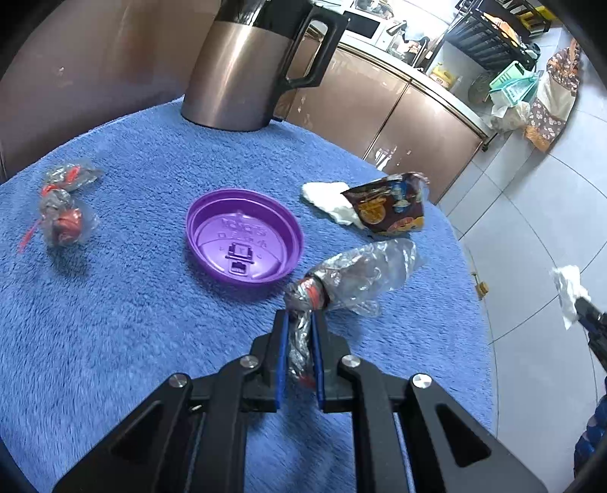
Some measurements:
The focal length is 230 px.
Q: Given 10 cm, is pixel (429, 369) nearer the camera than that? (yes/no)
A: no
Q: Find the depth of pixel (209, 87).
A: 24.8 cm
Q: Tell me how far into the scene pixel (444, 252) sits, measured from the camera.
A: 30.3 cm
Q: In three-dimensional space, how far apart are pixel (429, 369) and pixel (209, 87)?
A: 41.9 cm
